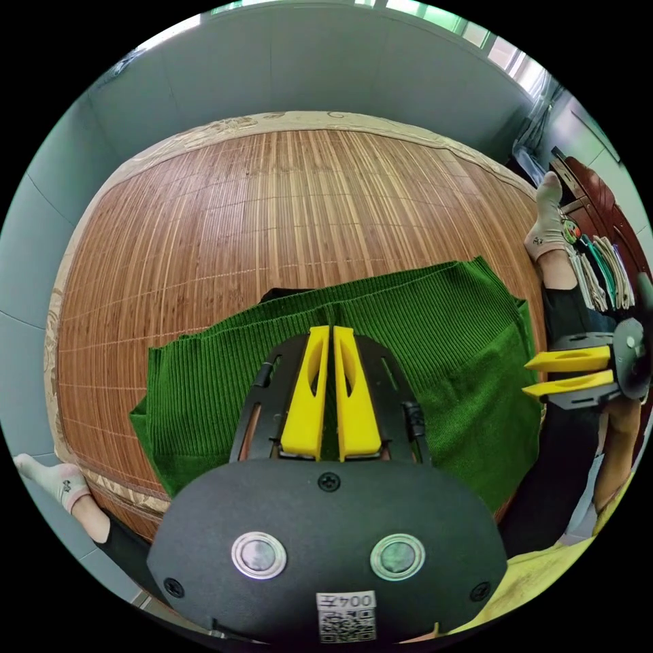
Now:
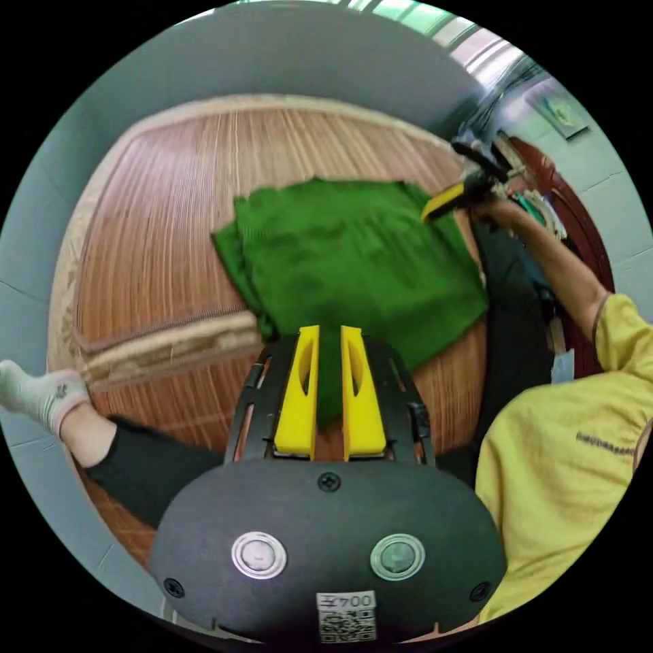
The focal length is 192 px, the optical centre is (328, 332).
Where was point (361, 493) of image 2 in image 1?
on the gripper
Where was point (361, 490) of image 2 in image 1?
on the gripper
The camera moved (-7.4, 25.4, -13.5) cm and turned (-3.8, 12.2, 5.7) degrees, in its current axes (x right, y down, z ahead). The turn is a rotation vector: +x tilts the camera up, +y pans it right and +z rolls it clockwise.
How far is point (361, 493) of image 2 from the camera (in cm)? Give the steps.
Match in image 1: it moves with the camera, so can't triangulate
Depth by eye ≈ 4.3 cm
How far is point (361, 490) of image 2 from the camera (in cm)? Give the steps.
Match in image 1: it moves with the camera, so can't triangulate
Depth by eye ≈ 4.3 cm
